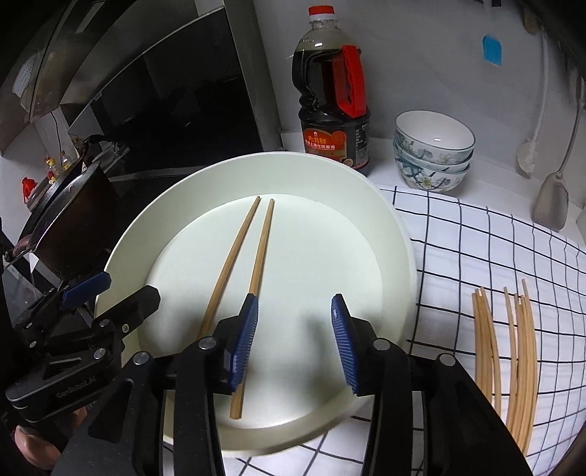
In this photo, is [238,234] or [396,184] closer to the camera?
[238,234]

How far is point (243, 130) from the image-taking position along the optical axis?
0.324 metres

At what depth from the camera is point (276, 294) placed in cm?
19.9

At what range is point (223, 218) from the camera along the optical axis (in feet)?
0.892

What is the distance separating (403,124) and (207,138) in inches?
12.94

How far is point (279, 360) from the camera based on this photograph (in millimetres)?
162

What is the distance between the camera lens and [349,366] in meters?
0.075

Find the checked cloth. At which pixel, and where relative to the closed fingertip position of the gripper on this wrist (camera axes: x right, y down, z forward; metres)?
(476, 238), offset (0.225, -0.051, 0.082)

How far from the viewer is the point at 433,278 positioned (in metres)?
0.203

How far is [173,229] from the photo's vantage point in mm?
263

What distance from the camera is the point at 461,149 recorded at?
19.0 cm

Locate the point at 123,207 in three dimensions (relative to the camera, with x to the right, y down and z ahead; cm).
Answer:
(-27.7, -6.8, 28.4)

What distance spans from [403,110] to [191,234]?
0.367 m

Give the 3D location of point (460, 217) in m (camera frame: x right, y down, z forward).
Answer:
(0.211, -0.041, 0.226)

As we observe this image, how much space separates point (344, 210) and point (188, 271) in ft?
0.604

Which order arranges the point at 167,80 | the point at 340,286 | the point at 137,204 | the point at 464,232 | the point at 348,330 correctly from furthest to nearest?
the point at 137,204
the point at 167,80
the point at 464,232
the point at 340,286
the point at 348,330

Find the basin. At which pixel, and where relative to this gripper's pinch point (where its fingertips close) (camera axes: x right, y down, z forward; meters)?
(388,234), offset (0.074, -0.049, 0.040)

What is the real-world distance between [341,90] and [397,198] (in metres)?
0.155

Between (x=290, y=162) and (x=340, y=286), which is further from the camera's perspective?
(x=290, y=162)
